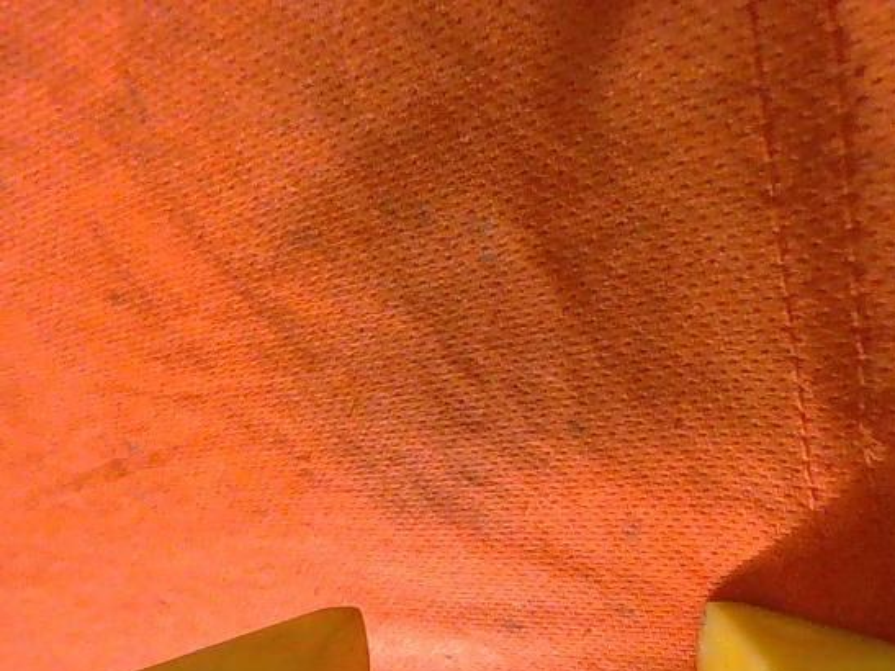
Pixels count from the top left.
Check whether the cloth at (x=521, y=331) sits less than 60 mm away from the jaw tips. Yes
